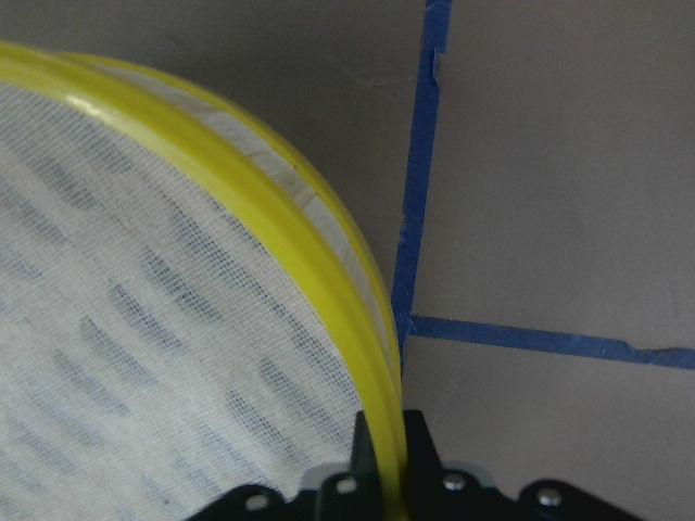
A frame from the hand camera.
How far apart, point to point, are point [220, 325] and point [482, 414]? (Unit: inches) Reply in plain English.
A straight line from point [220, 325] to point [482, 414] would be 5.8 in long.
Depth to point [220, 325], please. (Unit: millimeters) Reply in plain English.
In camera coordinates, point [220, 325] has a depth of 155 mm.
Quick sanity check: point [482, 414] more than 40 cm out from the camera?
nope
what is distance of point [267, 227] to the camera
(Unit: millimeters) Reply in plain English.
From the lens, point [267, 227] is about 106 mm away.
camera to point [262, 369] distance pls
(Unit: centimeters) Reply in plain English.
The range from the camera to point [262, 369] is 15.8 cm.
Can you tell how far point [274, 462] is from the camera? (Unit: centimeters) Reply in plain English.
From where the picture was taken, point [274, 462] is about 17.0 cm away.
